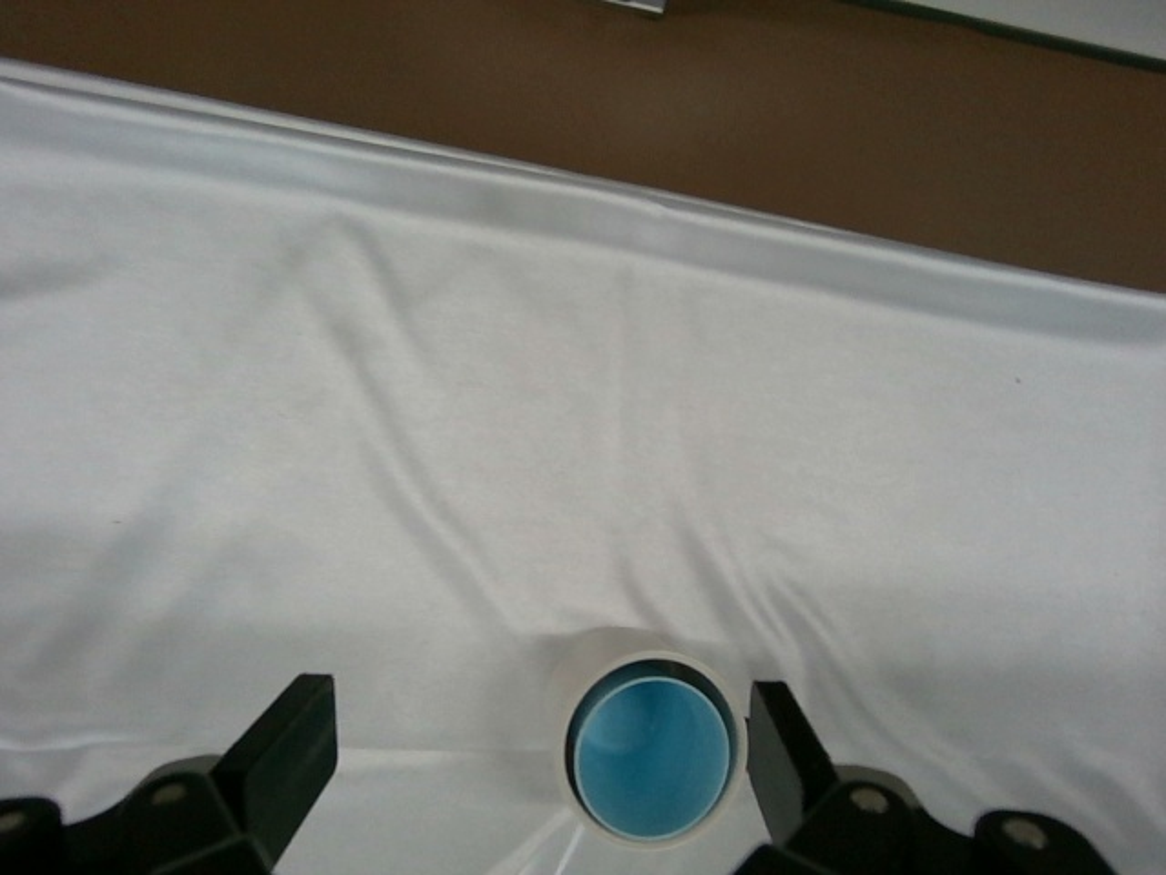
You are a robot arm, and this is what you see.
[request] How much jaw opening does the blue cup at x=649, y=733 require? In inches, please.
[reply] 3.2
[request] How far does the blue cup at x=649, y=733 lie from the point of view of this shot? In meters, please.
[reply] 0.410
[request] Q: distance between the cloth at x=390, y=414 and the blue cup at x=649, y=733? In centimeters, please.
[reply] 23.9
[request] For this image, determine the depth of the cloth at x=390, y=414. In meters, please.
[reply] 0.410
